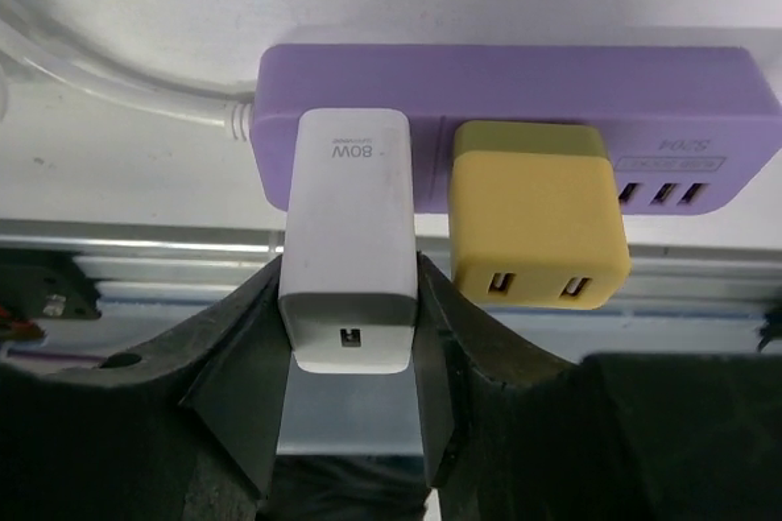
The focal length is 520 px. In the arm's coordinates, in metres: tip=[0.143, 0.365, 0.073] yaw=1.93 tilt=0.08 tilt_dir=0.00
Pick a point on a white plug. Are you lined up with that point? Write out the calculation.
White plug: at (350, 280)
Going straight down, the gripper lands at: (351, 266)
Offset right in the picture ≈ 0.002 m
Offset up in the picture ≈ 0.028 m (measured parallel to the ground, though from here the point appears below the landing spot)
Picture right, in the arm's axes = (cos(yaw), sin(yaw)) = (cos(1.93), sin(1.93)) = (-0.352, 0.936)
Picture up, in the arm's axes = (-sin(yaw), cos(yaw)) = (-0.936, -0.352)
Move = offset right * picture right + offset up * picture up = 0.002 * (-0.352, 0.936) + 0.028 * (-0.936, -0.352) = (-0.027, -0.008) m
New position = tip + move = (0.143, 0.365) + (-0.027, -0.008) = (0.116, 0.357) m
Length of the move = sqrt((-0.027)^2 + (-0.008)^2) = 0.028 m
Lined up (within 0.02 m)? 0.028 >= 0.02, so no
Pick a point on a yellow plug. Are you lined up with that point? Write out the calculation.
Yellow plug: at (537, 223)
Going straight down, the gripper lands at: (351, 266)
Offset right in the picture ≈ 0.047 m
Offset up in the picture ≈ 0.023 m
Picture right, in the arm's axes = (cos(yaw), sin(yaw)) = (cos(1.93), sin(1.93)) = (-0.352, 0.936)
Picture up, in the arm's axes = (-sin(yaw), cos(yaw)) = (-0.936, -0.352)
Move = offset right * picture right + offset up * picture up = 0.047 * (-0.352, 0.936) + 0.023 * (-0.936, -0.352) = (-0.038, 0.036) m
New position = tip + move = (0.143, 0.365) + (-0.038, 0.036) = (0.105, 0.401) m
Length of the move = sqrt((-0.038)^2 + 0.036^2) = 0.052 m
Lined up (within 0.02 m)? 0.052 >= 0.02, so no
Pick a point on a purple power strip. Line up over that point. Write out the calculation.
Purple power strip: at (686, 119)
Going straight down, the gripper lands at: (351, 266)
Offset right in the picture ≈ 0.095 m
Offset up in the picture ≈ 0.025 m
Picture right, in the arm's axes = (cos(yaw), sin(yaw)) = (cos(1.93), sin(1.93)) = (-0.352, 0.936)
Picture up, in the arm's axes = (-sin(yaw), cos(yaw)) = (-0.936, -0.352)
Move = offset right * picture right + offset up * picture up = 0.095 * (-0.352, 0.936) + 0.025 * (-0.936, -0.352) = (-0.057, 0.080) m
New position = tip + move = (0.143, 0.365) + (-0.057, 0.080) = (0.086, 0.445) m
Length of the move = sqrt((-0.057)^2 + 0.080^2) = 0.098 m
Lined up already (within 0.02 m)? 0.098 >= 0.02, so no
